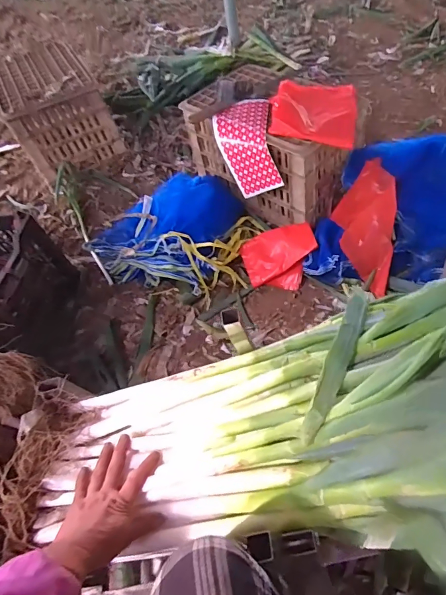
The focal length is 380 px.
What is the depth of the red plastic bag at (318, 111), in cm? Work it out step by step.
Edge pixels: (270, 116), (357, 116)
Actual size ≈ 24.1 cm
Size in the image = 357 − 270 = 87 px
Depth = focal length × actual size ÷ size in the image = 380 × 24.1 ÷ 87 = 105.3 cm
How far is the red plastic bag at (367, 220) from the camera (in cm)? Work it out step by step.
Edge pixels: (380, 163), (369, 291)
Actual size ≈ 35.5 cm
Size in the image = √((380 − 369)² + (291 − 163)²) = 128 px
Depth = focal length × actual size ÷ size in the image = 380 × 35.5 ÷ 128 = 105.4 cm
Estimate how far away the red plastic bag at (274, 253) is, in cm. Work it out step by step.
Edge pixels: (241, 248), (316, 248)
Actual size ≈ 21.7 cm
Size in the image = 316 − 241 = 75 px
Depth = focal length × actual size ÷ size in the image = 380 × 21.7 ÷ 75 = 109.9 cm
